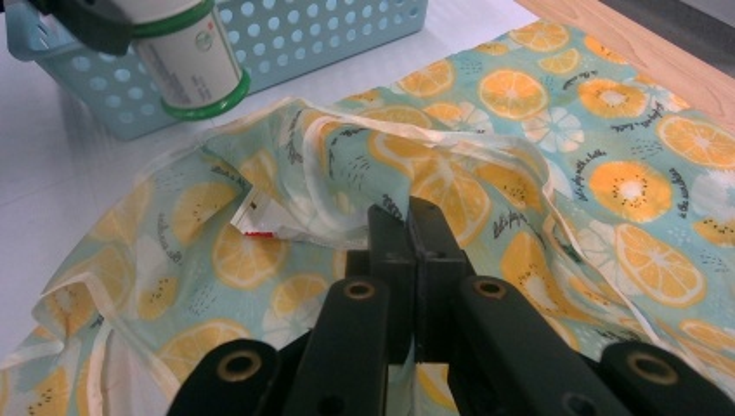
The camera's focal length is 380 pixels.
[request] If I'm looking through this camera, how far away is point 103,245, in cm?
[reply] 21.2 cm
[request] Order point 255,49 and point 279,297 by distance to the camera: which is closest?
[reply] point 279,297
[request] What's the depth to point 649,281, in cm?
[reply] 21.2 cm
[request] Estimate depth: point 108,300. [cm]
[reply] 20.0 cm
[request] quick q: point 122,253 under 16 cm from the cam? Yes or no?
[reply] no
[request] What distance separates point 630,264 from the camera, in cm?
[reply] 21.7 cm
